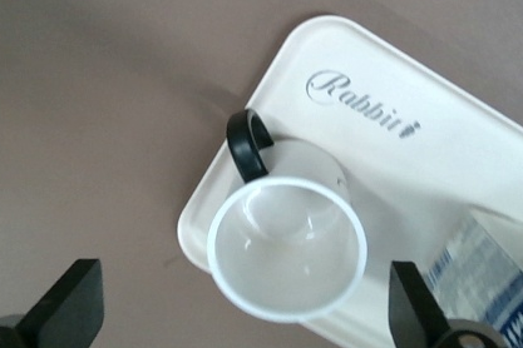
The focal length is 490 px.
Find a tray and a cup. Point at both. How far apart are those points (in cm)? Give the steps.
Tray: at (427, 152), depth ≈ 35.9 cm
Cup: at (287, 242), depth ≈ 37.3 cm
Gap in the image plane ≈ 12.5 cm
Depth gap = 37.3 − 35.9 = 1.4 cm
Distance = √(gap in the image plane² + depth gap²) = √(12.5² + 1.4²) = 12.6 cm
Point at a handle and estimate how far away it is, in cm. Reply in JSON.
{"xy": [248, 135], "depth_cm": 29.2}
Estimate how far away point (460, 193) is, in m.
0.365
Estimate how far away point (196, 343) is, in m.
0.411
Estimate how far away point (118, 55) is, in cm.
35.5
